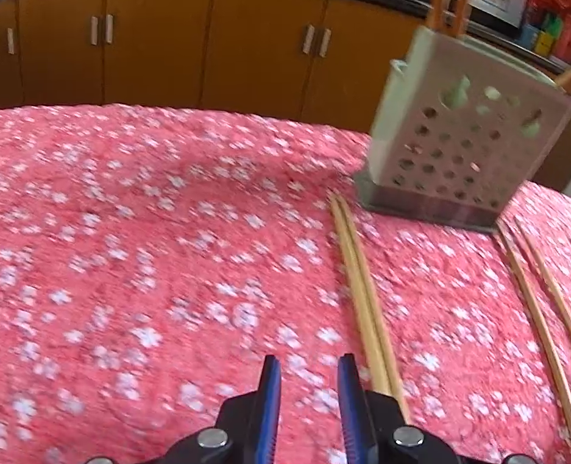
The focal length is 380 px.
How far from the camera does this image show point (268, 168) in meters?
0.295

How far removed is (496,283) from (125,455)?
25.7 centimetres

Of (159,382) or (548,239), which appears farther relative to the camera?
(548,239)

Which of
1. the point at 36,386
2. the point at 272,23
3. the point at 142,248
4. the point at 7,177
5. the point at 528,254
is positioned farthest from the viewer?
the point at 272,23

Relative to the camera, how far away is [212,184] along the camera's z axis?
266mm

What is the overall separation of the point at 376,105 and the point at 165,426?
141.7 cm

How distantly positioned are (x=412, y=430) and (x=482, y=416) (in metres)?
0.124

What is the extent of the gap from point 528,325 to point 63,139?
1.315 feet

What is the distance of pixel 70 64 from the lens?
1.113 metres

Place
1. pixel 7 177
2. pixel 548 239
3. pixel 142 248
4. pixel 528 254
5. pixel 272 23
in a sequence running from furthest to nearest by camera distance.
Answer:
pixel 272 23, pixel 548 239, pixel 528 254, pixel 7 177, pixel 142 248

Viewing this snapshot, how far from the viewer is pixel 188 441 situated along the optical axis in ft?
0.233

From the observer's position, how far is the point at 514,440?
0.147 meters

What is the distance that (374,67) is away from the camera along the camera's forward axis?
49.63 inches

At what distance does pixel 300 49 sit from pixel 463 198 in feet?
3.687

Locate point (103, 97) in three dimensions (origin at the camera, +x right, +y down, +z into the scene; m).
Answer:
(-0.684, -0.522, 1.230)

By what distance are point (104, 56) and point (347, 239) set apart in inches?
50.97

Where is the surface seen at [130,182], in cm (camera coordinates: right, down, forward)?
(-11.2, -3.8, 25.4)

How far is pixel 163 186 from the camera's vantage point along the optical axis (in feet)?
0.840

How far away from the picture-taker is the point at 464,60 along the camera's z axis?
7.55 inches

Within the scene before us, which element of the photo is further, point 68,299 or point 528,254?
point 528,254

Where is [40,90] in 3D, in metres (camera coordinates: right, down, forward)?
(-0.949, -0.576, 1.154)

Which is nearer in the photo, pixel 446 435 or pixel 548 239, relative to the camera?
pixel 446 435

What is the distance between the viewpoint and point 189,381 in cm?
15.3
